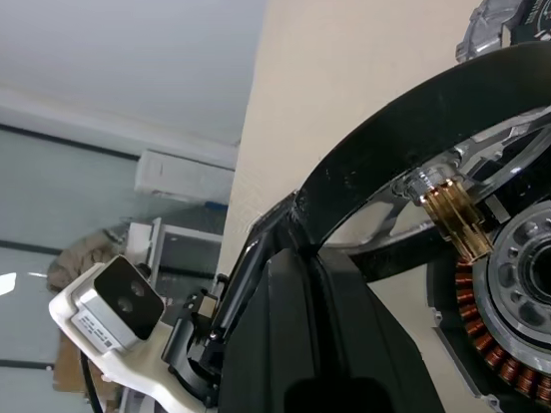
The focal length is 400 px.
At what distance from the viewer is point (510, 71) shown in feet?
0.251

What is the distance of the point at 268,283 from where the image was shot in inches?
2.98

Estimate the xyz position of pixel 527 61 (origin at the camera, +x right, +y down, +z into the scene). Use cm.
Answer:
(4.8, -2.8, 7.8)

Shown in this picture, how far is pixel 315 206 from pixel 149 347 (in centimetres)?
16.6

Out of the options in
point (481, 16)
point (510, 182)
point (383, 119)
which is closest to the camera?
point (383, 119)

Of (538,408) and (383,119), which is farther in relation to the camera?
(538,408)

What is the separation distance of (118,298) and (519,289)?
180 millimetres

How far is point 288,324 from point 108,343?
0.549ft

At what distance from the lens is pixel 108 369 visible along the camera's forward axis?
0.200 m

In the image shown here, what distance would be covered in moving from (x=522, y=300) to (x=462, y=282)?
0.078ft

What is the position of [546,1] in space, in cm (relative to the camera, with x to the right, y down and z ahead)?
(10.1, -7.6, 15.3)

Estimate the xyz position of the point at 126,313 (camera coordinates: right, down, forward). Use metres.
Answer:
(-0.079, 0.057, 0.203)

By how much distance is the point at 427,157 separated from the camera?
0.252 ft

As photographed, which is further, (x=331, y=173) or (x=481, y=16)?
(x=481, y=16)

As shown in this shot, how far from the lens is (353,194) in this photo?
0.272ft

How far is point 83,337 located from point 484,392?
0.591 feet

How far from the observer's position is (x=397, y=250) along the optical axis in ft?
0.480

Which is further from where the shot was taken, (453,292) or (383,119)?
(453,292)

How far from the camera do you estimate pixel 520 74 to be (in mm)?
76

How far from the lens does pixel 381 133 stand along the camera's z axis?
0.080 metres

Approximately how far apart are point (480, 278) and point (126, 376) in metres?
0.175

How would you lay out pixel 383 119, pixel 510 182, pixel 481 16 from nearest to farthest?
pixel 383 119 < pixel 510 182 < pixel 481 16

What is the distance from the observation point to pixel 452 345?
0.487ft
